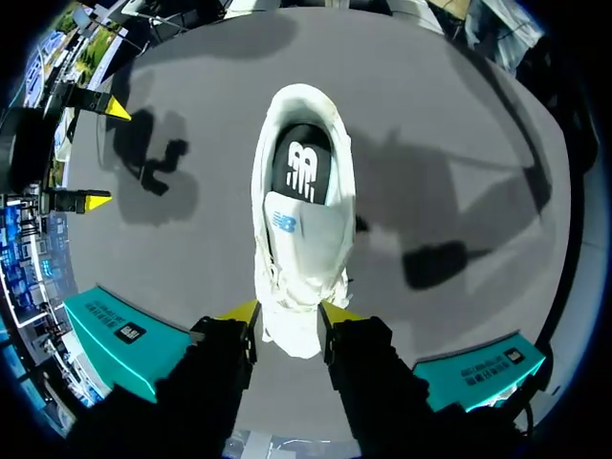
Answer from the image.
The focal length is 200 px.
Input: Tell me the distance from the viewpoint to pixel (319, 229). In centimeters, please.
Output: About 13.1cm from the camera.
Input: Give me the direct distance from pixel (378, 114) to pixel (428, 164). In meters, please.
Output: Roughly 0.094m.
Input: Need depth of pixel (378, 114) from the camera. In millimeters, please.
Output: About 216mm from the camera.
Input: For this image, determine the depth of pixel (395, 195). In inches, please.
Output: Roughly 9.0in.
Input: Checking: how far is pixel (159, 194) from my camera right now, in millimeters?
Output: Estimated at 267mm.
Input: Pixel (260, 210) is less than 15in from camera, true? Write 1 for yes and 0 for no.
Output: 1
